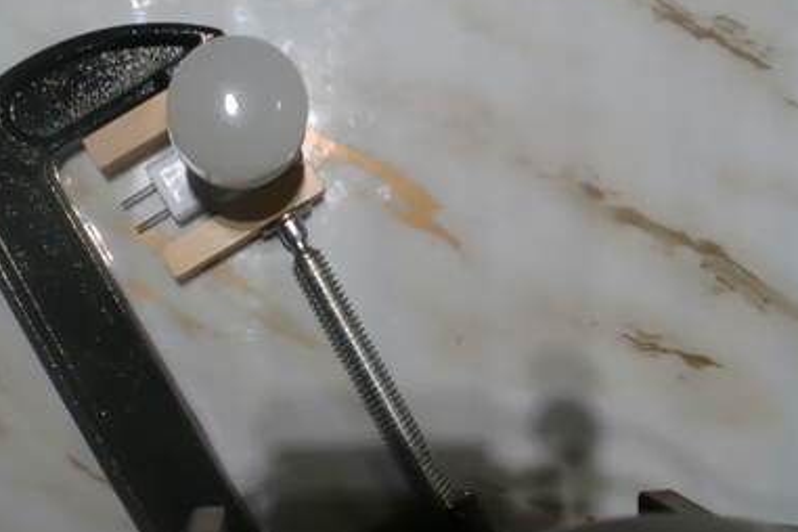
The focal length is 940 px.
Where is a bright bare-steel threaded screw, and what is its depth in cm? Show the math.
Position in the image: (319, 283)
Edge pixels: (282, 221), (442, 506)
Size in pixels = √((442 - 282)² + (506 - 221)²) = 327 px
Actual size ≈ 14.4 cm
Distance = focal length · actual size / size in pixels = 940 · 14.4 / 327 = 41.4 cm
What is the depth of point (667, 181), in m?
0.425
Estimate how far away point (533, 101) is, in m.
0.424
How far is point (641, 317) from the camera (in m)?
0.427
